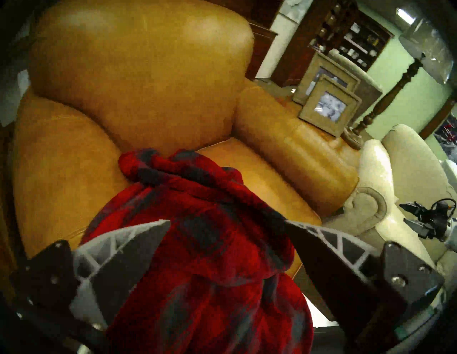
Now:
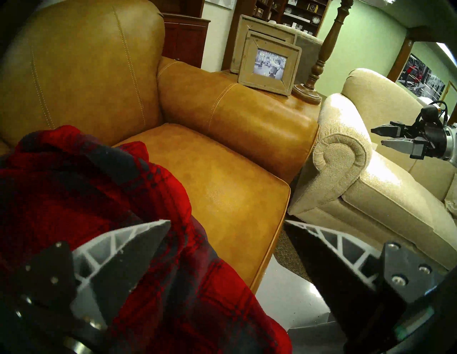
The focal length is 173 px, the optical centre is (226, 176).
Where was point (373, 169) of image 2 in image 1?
[388, 224]
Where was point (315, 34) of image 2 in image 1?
[368, 66]
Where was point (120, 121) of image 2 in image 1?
[205, 133]
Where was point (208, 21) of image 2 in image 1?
[276, 34]
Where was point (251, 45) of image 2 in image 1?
[321, 87]
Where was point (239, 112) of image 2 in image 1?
[300, 152]
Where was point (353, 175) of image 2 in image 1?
[371, 223]
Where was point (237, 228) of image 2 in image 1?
hidden
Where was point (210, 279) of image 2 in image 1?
[281, 283]
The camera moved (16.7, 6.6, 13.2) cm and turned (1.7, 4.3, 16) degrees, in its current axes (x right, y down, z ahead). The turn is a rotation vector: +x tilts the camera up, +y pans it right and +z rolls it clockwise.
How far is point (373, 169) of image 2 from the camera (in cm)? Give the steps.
Same point in image 1: (388, 224)
Lens distortion: too large to triangulate
Depth by eye ≈ 75.6 cm
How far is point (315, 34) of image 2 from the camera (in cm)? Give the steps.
Same point in image 1: (368, 66)
Lens distortion: too large to triangulate
Depth by eye ≈ 320.1 cm
